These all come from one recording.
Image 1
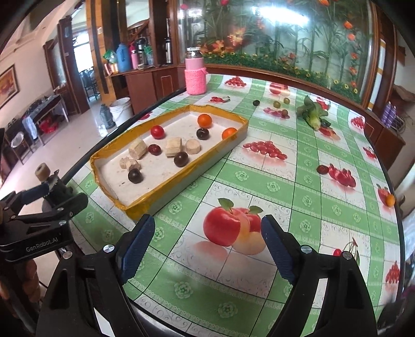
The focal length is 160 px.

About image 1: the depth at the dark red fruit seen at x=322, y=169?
26.0 centimeters.
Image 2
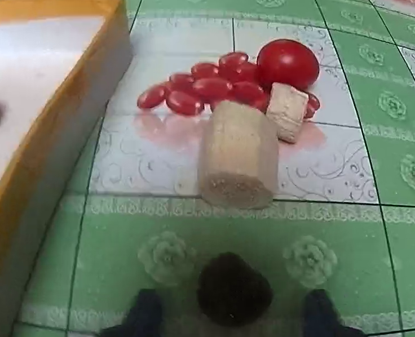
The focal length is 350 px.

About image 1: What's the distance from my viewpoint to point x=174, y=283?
15.5 centimeters.
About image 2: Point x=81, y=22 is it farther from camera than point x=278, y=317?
Yes.
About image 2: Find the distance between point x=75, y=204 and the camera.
14.4 centimeters.
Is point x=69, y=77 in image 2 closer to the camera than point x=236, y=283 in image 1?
Yes.
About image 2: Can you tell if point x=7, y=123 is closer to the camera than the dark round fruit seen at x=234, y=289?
No.
